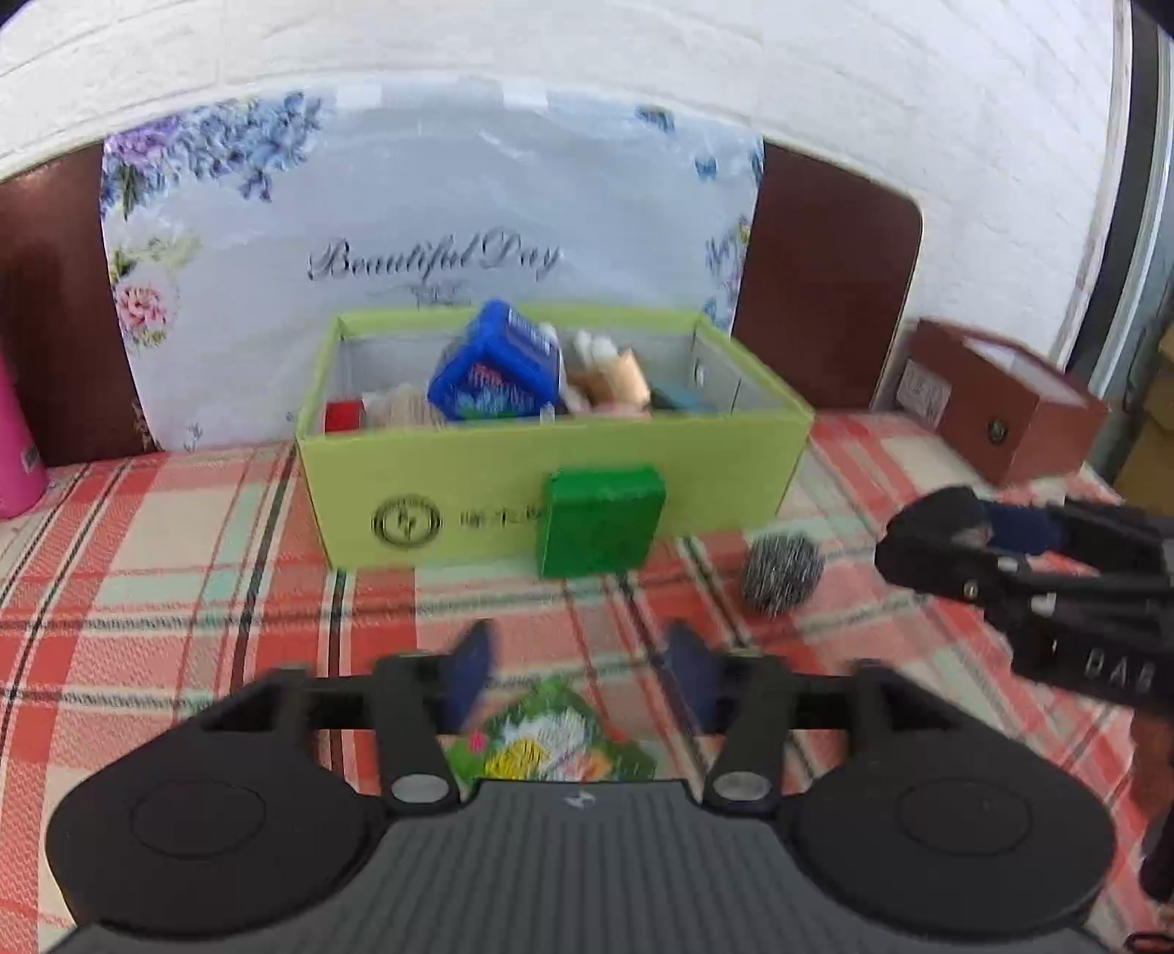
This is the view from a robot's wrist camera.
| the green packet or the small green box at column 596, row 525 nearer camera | the green packet |
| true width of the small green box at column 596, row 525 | 62 mm |
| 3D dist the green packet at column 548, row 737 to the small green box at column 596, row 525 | 109 mm |
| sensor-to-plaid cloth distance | 245 mm |
